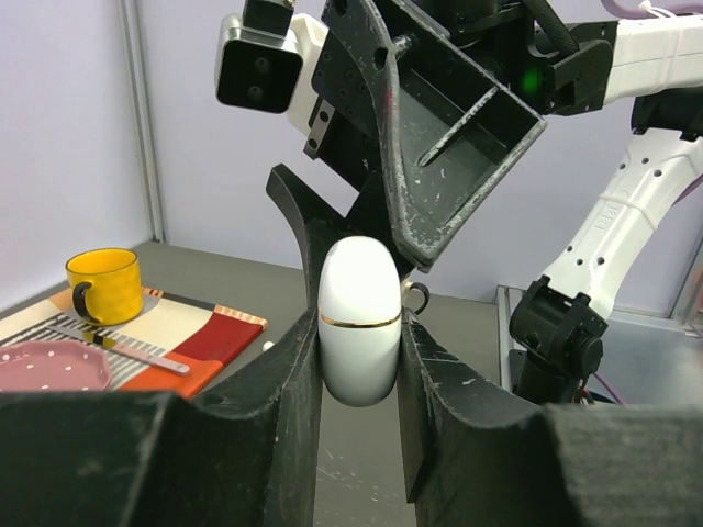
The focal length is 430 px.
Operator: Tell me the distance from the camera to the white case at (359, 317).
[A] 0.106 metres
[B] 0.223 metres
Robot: A
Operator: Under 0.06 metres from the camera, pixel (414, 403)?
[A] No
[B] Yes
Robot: A
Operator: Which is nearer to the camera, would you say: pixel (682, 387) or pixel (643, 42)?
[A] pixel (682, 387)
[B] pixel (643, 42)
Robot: B
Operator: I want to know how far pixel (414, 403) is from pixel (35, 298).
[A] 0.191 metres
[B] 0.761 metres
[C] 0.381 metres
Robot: B
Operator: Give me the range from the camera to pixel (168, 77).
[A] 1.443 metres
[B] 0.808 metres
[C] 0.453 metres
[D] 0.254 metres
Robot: B
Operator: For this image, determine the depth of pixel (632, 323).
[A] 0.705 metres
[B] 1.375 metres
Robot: A
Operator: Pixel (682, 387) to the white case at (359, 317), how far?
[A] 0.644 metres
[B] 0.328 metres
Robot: A
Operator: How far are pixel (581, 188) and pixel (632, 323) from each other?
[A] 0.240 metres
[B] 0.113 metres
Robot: A
